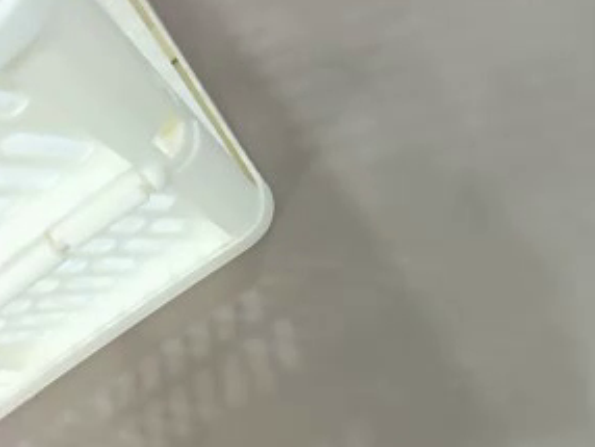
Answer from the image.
Q1. Could you figure out which of the point at [34, 312] and the point at [381, 53] is farther away?
A1. the point at [381, 53]

Q2. From this vantage point, how far off is the point at [61, 369]?
A2. 11 inches

Q3. In this picture, how far from the camera is the point at [111, 21]?
A3. 6 inches

Q4. How far does the point at [50, 267] lie from the point of view of this shot?
A4. 7 inches

